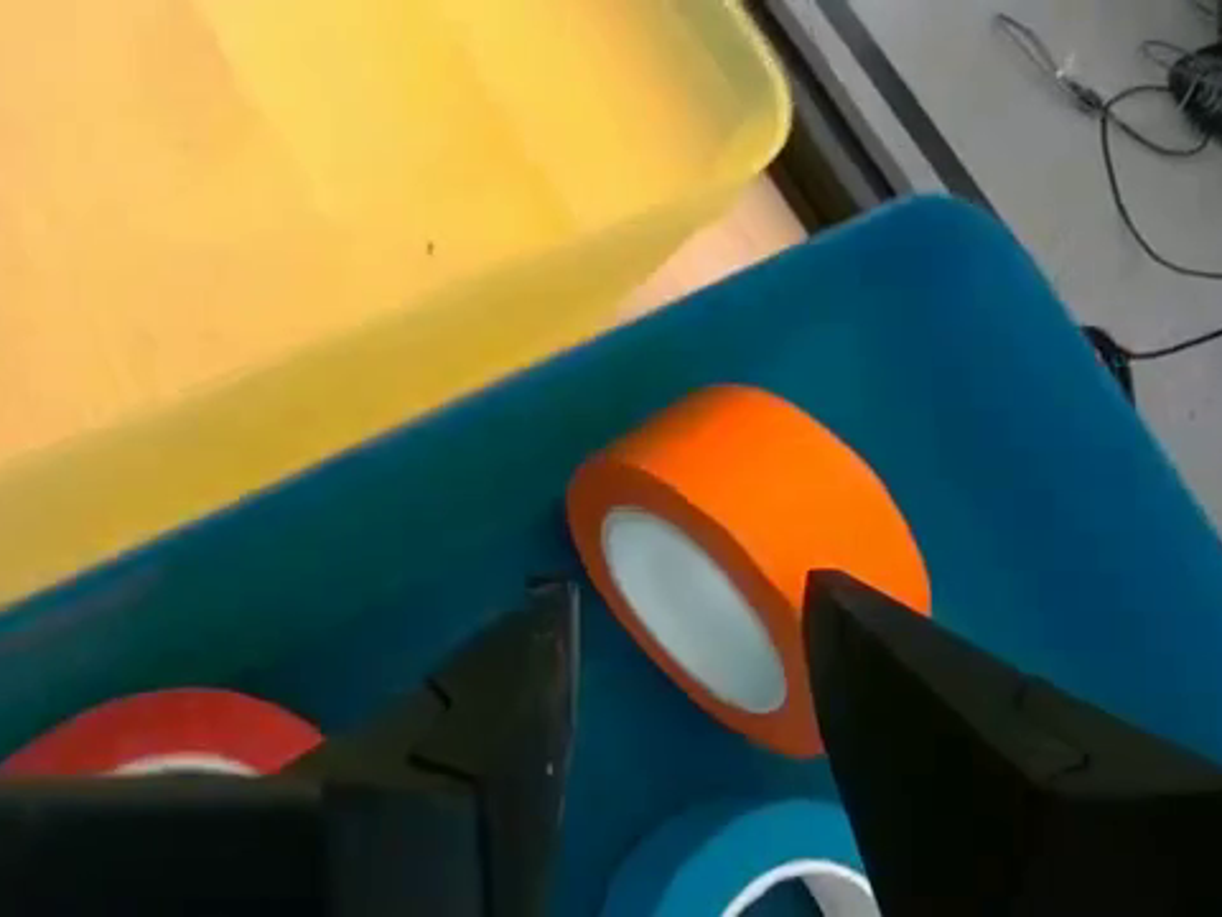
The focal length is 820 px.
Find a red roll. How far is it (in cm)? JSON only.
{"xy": [176, 729], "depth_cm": 11.4}
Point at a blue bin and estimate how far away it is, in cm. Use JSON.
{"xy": [1116, 513], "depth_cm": 15.2}
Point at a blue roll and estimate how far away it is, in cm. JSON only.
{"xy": [747, 869], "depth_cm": 13.3}
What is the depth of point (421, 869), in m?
0.046
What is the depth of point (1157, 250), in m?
1.564
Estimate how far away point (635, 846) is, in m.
0.153
